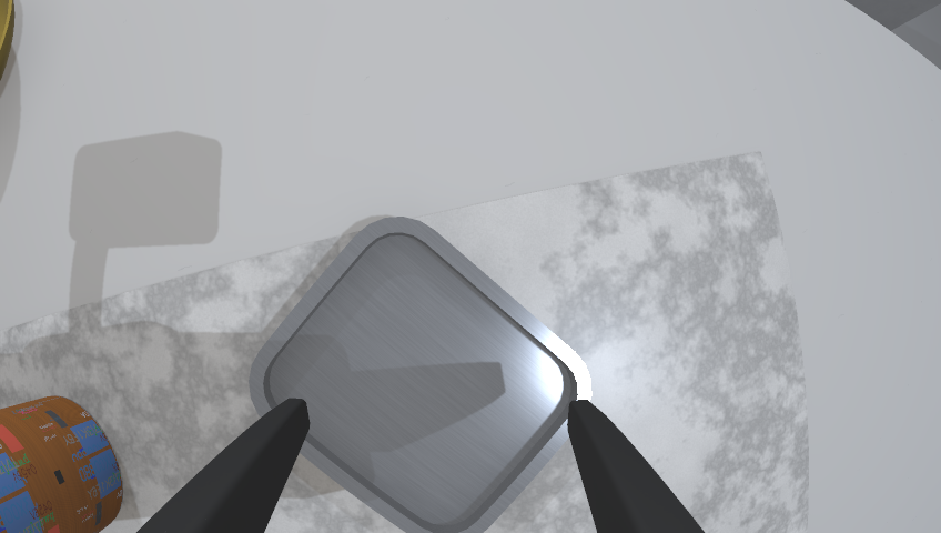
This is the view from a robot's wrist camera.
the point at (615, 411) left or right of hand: Right.
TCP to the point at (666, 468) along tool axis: 0.034 m.
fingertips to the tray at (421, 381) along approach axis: 0.033 m.
